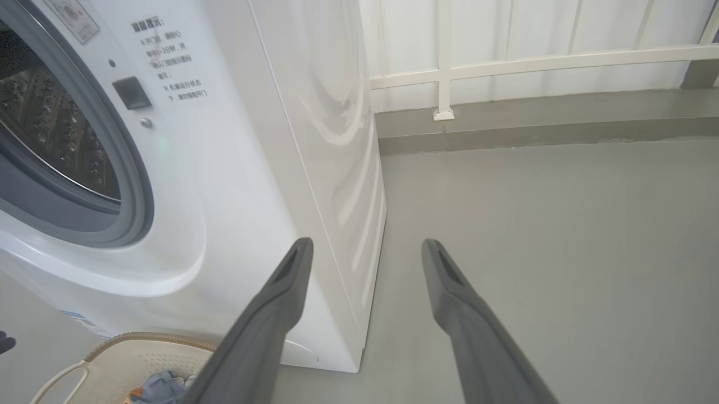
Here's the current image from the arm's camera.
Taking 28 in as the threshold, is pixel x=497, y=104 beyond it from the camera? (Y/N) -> Y.
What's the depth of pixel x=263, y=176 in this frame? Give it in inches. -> I'd estimate 8 in.
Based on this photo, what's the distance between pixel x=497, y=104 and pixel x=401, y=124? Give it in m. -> 0.38 m or so.
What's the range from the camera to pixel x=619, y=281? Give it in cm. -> About 49 cm from the camera.
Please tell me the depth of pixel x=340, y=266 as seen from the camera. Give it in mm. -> Approximately 359 mm.
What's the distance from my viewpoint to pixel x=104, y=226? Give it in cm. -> 34 cm, roughly.
